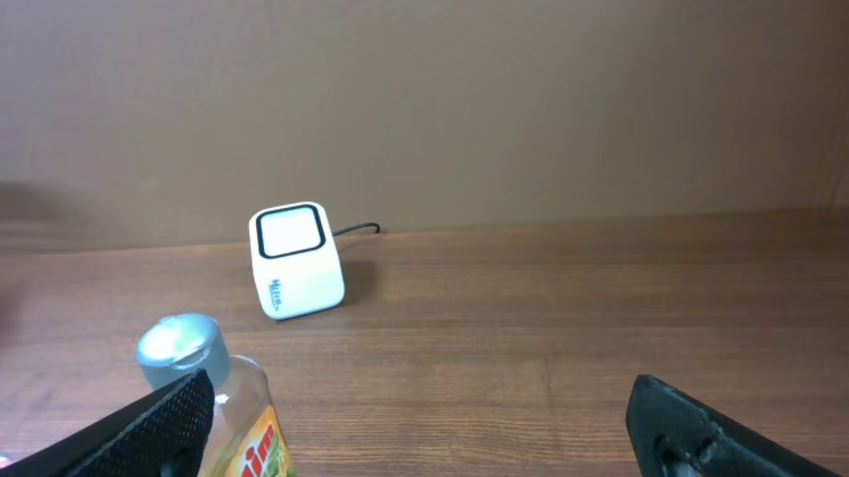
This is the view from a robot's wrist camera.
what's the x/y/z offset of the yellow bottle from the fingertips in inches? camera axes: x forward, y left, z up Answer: 2.9, 3.7, -0.3
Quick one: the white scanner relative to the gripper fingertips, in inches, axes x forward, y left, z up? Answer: 14.0, 5.0, -0.4
